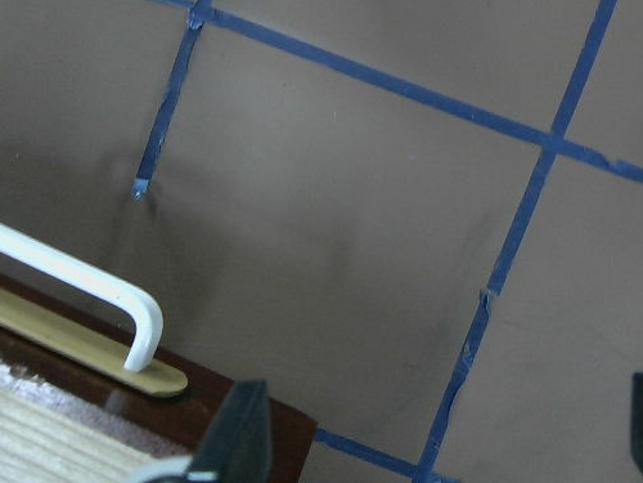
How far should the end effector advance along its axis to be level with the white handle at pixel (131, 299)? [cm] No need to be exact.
10 centimeters
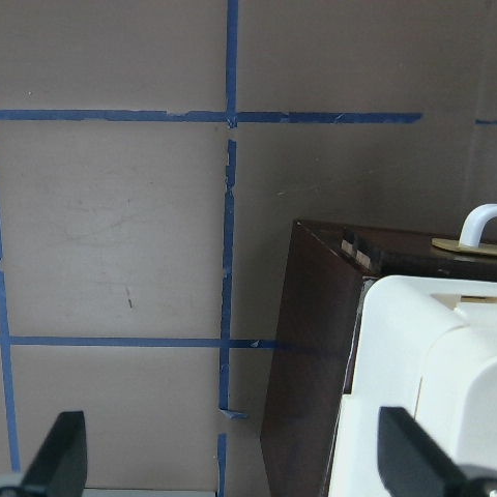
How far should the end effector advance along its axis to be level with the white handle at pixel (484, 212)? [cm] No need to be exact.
19 centimeters
